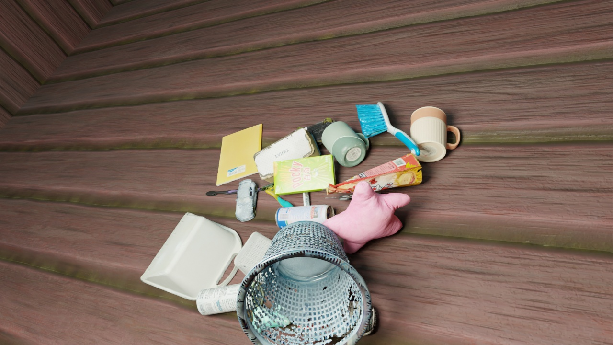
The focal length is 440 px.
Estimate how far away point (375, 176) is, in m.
0.95
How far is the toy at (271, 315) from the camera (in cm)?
93.1
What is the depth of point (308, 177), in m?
1.09
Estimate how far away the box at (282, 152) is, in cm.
117.7
